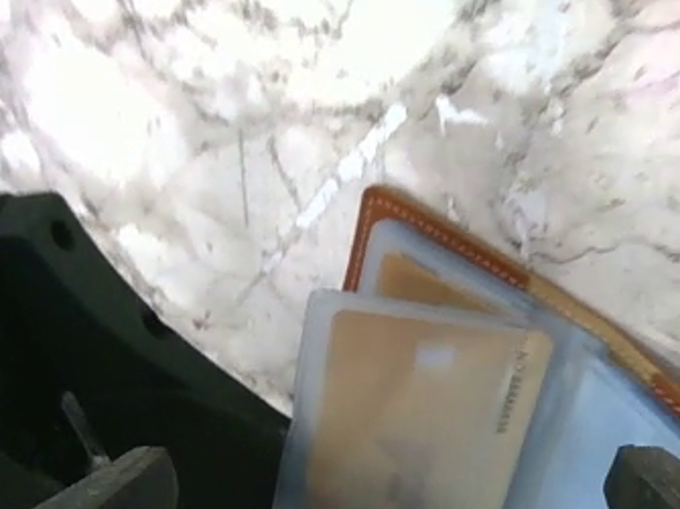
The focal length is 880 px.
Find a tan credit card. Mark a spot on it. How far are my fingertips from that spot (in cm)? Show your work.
Where the fingertips would meet: pixel (394, 465), depth ≈ 14.9 cm
Tan credit card: pixel (431, 390), depth ≈ 21.9 cm
Ahead = object depth − fingertip depth = 21.9 − 14.9 = 7.0 cm
Right of the fingertips ≈ 0.6 cm
Down from the fingertips ≈ -1.0 cm
Straight-line distance = √(ahead² + right² + down²) = √(7.0² + 0.6² + (-1.0)²) = 7.1 cm
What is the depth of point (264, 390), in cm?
32.3
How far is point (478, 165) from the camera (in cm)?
22.6
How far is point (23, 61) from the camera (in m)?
0.392
